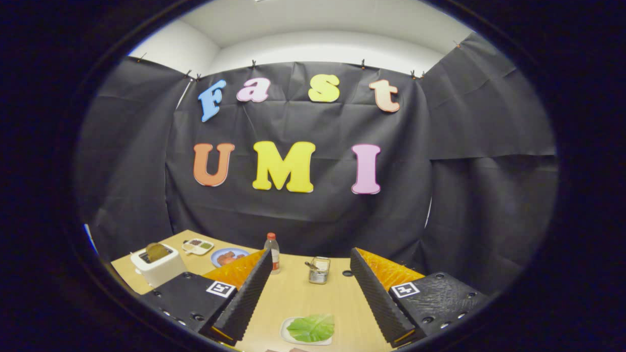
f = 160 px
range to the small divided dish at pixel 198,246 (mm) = 614
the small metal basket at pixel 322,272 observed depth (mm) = 534
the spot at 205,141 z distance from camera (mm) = 905
